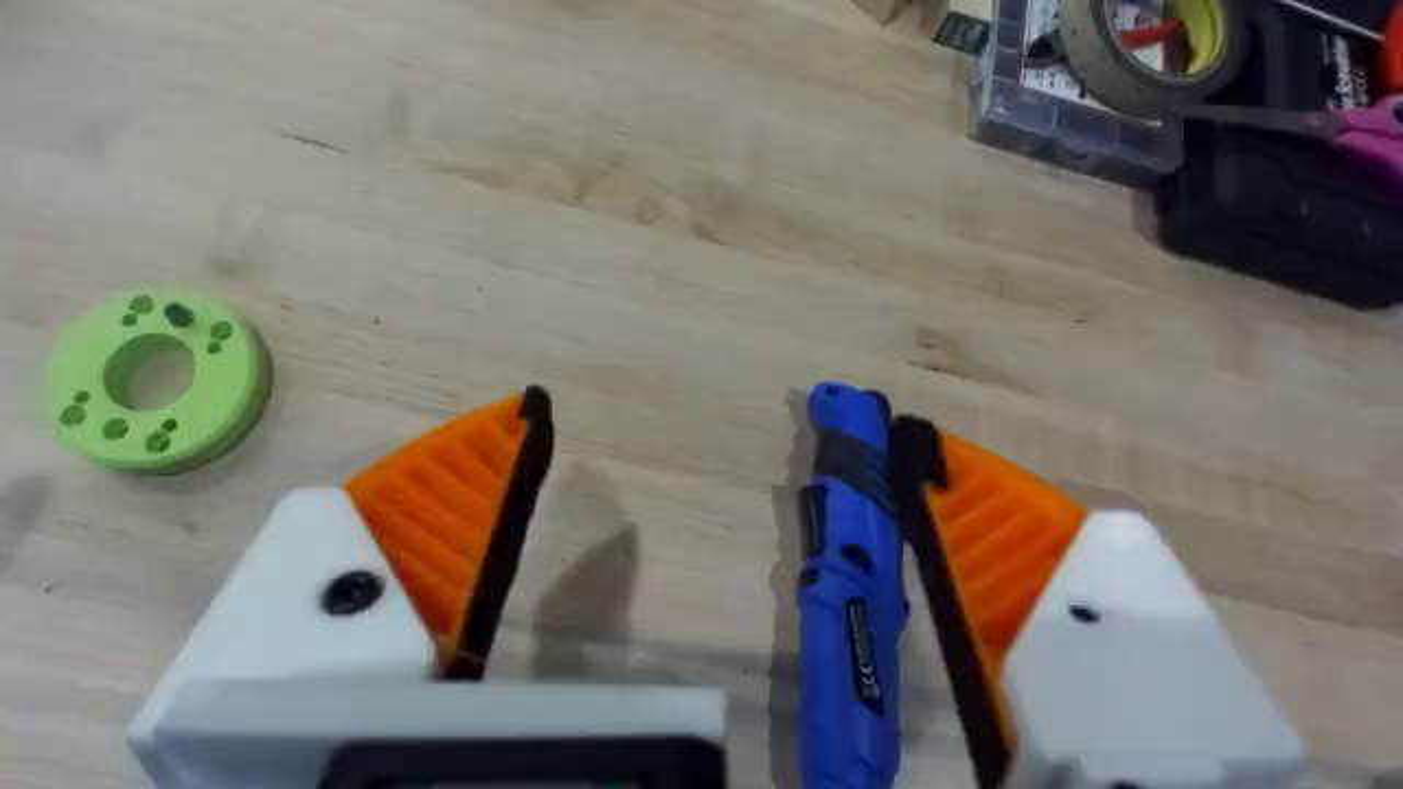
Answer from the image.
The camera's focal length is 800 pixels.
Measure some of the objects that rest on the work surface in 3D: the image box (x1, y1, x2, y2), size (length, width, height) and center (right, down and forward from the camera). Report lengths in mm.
- green plastic ring: [44, 287, 272, 473], [90, 85, 23], [-249, -5, 376] mm

